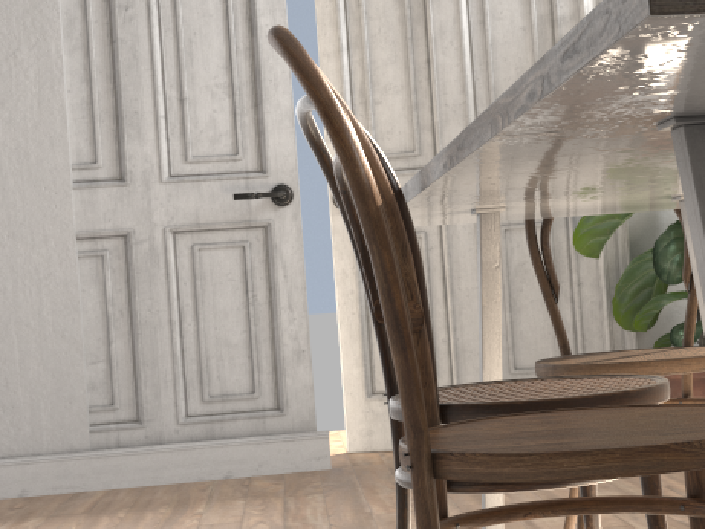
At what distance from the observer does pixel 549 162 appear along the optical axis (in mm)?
1528

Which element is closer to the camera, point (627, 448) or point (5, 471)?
point (627, 448)

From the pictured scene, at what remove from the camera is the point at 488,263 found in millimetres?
2418

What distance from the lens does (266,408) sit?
4893 mm

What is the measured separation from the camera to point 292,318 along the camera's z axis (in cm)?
489

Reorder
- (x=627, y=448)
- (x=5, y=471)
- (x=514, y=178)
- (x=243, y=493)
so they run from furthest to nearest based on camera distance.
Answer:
(x=5, y=471) → (x=243, y=493) → (x=514, y=178) → (x=627, y=448)

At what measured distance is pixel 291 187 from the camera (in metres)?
4.90

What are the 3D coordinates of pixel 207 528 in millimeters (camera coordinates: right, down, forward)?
(-398, 729, 3795)

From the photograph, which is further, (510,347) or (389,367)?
(510,347)

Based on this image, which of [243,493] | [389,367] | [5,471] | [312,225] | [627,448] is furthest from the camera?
[312,225]

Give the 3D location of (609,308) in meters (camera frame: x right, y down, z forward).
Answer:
(0.94, 0.16, 4.92)

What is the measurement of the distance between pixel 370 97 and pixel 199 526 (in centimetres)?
205

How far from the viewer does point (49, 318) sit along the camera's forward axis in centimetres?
483

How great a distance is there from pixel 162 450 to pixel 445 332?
1144 mm

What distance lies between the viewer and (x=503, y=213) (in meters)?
2.58

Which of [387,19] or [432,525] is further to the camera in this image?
[387,19]

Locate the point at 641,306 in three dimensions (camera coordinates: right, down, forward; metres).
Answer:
(1.03, 0.15, 4.78)

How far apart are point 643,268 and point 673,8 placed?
163 inches

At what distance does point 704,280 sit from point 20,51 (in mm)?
4059

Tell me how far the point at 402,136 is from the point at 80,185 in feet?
4.00

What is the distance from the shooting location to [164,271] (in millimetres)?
4869

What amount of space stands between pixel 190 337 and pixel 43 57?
1102 millimetres

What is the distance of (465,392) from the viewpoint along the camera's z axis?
220 centimetres
